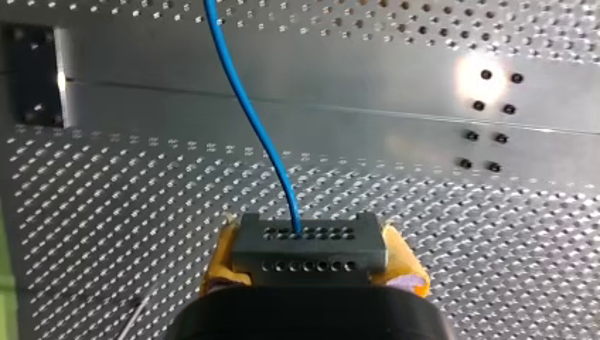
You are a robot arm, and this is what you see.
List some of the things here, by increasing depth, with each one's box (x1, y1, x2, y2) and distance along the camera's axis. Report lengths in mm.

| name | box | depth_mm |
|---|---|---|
| black screw | [8, 28, 25, 42] | 412 |
| black metal plate | [0, 24, 64, 128] | 416 |
| black screw | [487, 162, 502, 173] | 442 |
| green plastic part | [0, 211, 18, 340] | 523 |

